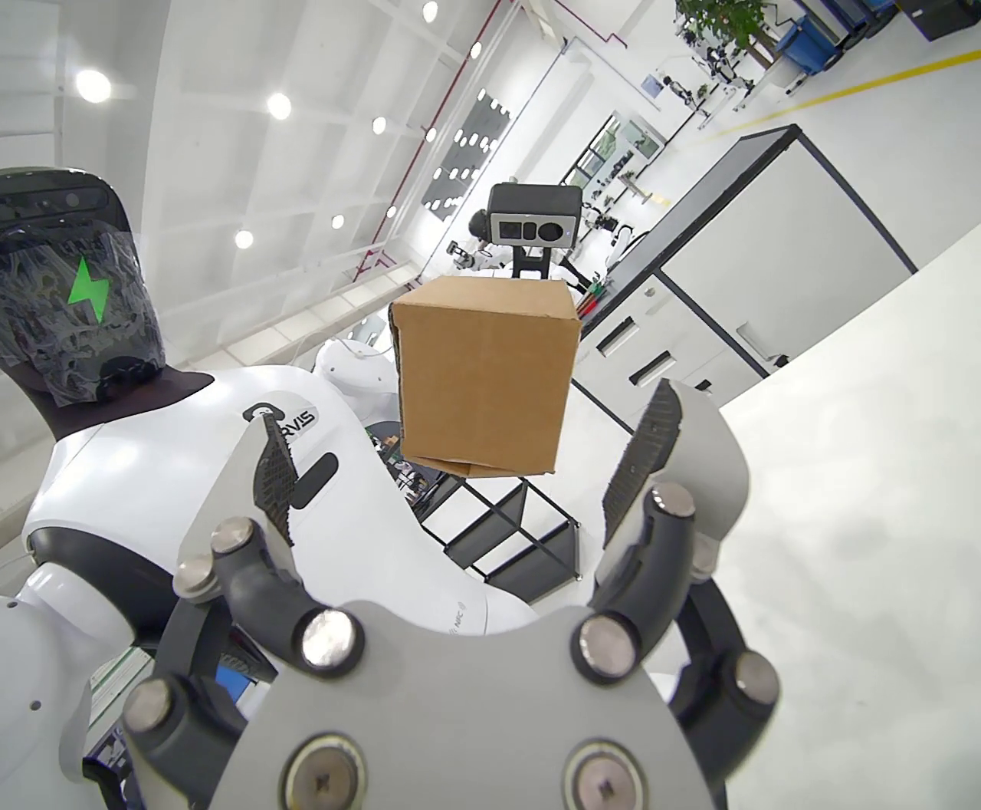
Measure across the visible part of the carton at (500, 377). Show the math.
True size ≈ 7.7 cm
Edge pixels: (398, 377), (571, 377)
Size in the image = 571 − 398 = 173 px
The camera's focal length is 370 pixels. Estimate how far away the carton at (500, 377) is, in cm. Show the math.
Depth = focal length × true size / size in the image = 370 × 7.7 / 173 = 16.5 cm
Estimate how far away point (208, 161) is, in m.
3.82
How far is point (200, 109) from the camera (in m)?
3.46
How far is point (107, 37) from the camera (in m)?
2.62
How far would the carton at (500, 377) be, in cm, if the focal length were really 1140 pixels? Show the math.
Depth = focal length × true size / size in the image = 1140 × 7.7 / 173 = 50.7 cm
